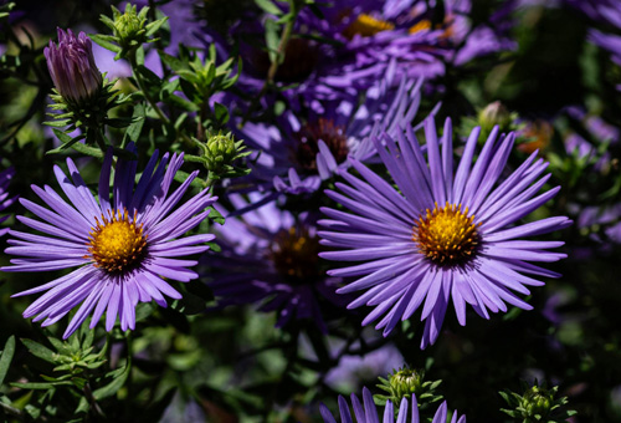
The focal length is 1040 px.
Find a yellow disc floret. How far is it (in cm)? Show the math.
Pixel: (446, 234)
Opposite edges: (412, 229), (478, 239)
Apparent span = √((478 - 412)² + (239 - 229)²) = 67 px
Actual span ≈ 1.0 cm
Depth = focal length · actual span / apparent span = 1040 · 1.0 / 67 = 15.5 cm
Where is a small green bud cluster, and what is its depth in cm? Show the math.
Pixel: (127, 30)
Opposite edges: (97, 42), (165, 16)
Apparent span = √((165 - 97)² + (42 - 16)²) = 73 px
Actual span ≈ 1.0 cm
Depth = focal length · actual span / apparent span = 1040 · 1.0 / 73 = 14.2 cm
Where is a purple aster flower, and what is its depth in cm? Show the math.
Pixel: (441, 230)
Opposite edges: (322, 253), (565, 218)
Apparent span = √((565 - 322)² + (253 - 218)²) = 246 px
Actual span ≈ 3.7 cm
Depth = focal length · actual span / apparent span = 1040 · 3.7 / 246 = 15.6 cm
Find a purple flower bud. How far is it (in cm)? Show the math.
Pixel: (73, 66)
Opposite edges: (60, 29), (82, 100)
Apparent span = √((82 - 60)² + (100 - 29)²) = 74 px
Actual span ≈ 1.0 cm
Depth = focal length · actual span / apparent span = 1040 · 1.0 / 74 = 14.1 cm
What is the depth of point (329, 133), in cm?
18.3
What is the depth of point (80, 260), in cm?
15.2
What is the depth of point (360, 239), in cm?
15.4
